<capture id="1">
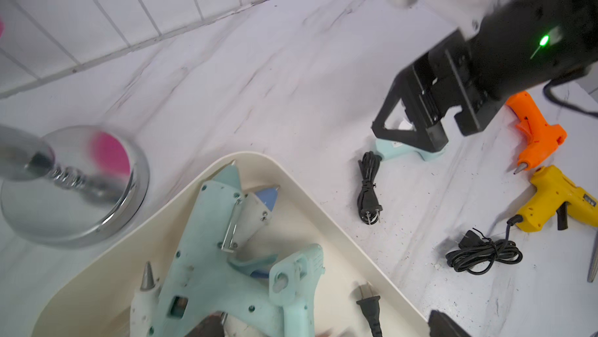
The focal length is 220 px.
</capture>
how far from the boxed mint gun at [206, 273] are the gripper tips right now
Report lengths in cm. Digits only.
14.2
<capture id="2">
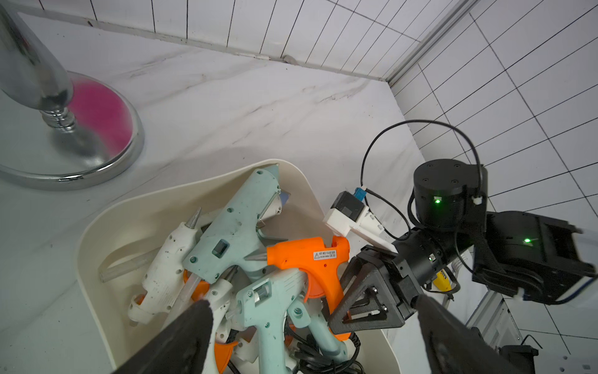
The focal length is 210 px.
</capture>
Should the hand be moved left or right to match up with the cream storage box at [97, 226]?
left
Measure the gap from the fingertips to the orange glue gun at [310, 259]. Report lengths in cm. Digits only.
13.4
